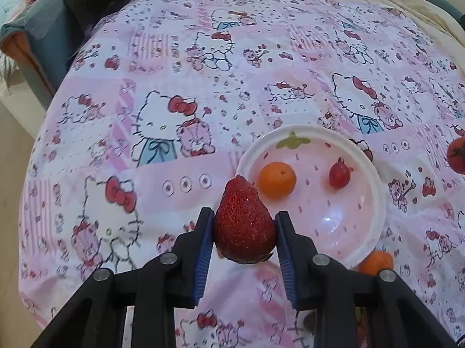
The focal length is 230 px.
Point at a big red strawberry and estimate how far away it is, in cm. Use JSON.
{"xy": [245, 236], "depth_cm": 10.4}
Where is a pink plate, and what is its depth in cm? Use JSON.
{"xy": [343, 221], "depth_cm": 26.7}
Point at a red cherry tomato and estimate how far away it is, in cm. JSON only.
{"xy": [339, 176], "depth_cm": 27.6}
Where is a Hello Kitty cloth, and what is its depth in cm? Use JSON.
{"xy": [157, 110], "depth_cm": 31.1}
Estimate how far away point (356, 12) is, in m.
0.583
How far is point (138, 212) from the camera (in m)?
0.234
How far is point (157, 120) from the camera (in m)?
0.301
